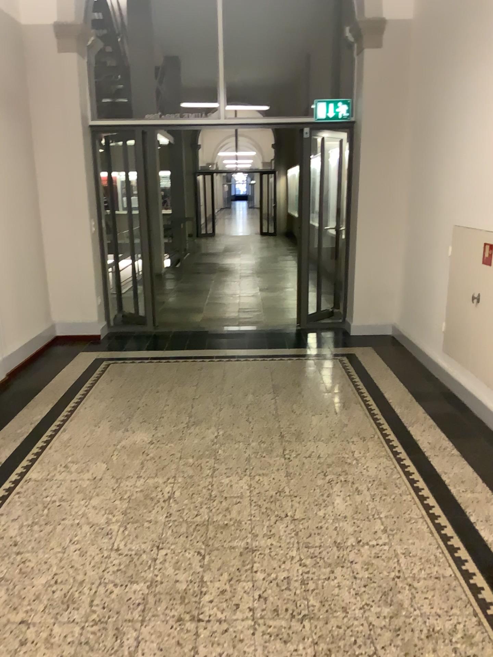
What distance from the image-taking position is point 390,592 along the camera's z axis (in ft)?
6.73

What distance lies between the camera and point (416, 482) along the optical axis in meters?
2.82

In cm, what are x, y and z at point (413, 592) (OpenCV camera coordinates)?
(63, 103, 205)

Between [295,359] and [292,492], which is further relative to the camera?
[295,359]

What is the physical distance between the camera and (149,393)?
161 inches

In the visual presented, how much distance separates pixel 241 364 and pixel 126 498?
2143 millimetres

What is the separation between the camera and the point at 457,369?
4.05 meters

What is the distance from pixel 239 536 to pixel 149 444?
1065mm

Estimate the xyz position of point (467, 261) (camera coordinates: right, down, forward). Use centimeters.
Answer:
(160, -43, 391)

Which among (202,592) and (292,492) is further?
(292,492)

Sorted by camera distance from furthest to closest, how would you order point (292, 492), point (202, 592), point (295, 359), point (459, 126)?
point (295, 359)
point (459, 126)
point (292, 492)
point (202, 592)

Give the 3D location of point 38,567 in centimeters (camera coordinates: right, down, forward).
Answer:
(-84, 100, 221)

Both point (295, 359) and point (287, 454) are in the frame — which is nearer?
point (287, 454)

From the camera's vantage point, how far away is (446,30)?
13.4ft

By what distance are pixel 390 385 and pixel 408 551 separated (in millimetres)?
2018

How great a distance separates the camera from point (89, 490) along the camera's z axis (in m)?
2.77

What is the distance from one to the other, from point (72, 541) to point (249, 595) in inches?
32.9

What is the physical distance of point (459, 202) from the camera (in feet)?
13.1

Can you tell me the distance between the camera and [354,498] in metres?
2.69

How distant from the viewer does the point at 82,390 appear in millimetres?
4148

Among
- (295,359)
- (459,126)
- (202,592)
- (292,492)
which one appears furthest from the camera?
(295,359)

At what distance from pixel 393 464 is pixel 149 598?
1.55m

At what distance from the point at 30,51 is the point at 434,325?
4.25 m
